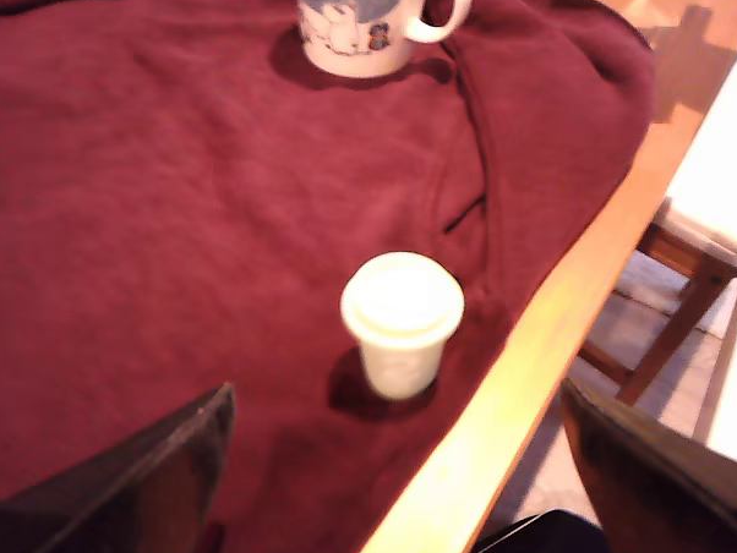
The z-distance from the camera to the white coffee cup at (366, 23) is 30.7 centimetres.
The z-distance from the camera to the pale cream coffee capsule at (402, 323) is 15.9 centimetres.
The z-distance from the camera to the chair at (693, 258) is 68.6 centimetres.
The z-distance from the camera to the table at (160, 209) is 24.9 centimetres.
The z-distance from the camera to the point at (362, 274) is 17.3 centimetres.
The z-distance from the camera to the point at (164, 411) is 18.4 centimetres.
